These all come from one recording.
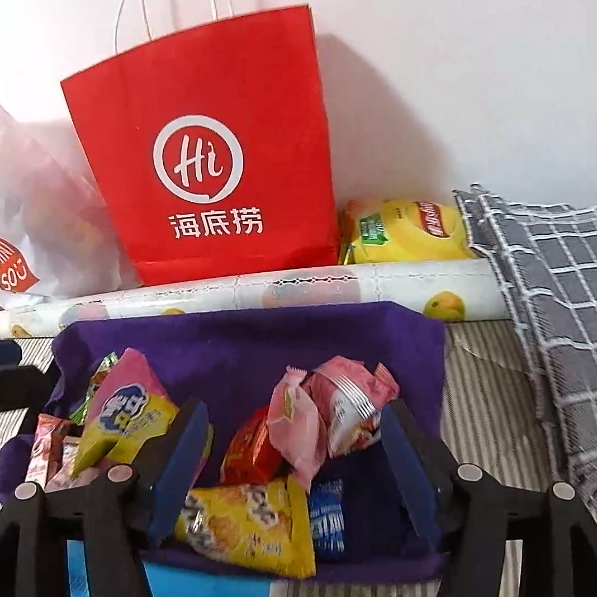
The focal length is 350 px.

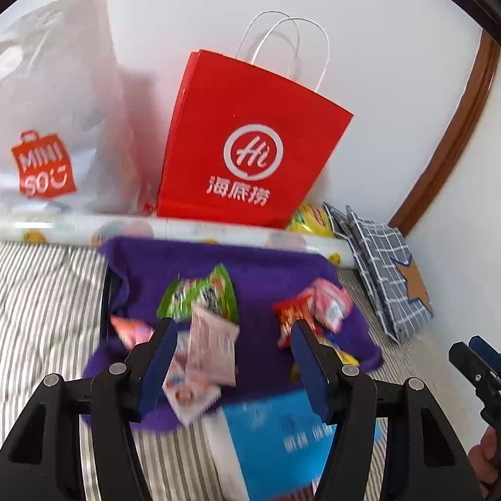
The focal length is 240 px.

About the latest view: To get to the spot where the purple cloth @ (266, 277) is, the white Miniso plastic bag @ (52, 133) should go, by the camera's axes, 0.250 metres right, 0.165 metres down and 0.178 metres forward.
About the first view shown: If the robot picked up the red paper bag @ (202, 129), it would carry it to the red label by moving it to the right in the frame.
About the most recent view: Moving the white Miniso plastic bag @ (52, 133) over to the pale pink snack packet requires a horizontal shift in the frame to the right.
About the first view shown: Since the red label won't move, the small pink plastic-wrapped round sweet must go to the right in the image to meet it.
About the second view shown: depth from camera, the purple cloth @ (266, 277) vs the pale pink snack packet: farther
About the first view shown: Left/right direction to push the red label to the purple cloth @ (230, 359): left.
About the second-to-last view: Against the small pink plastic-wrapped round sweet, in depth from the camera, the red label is farther.
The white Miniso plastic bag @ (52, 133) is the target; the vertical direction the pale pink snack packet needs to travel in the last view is up.
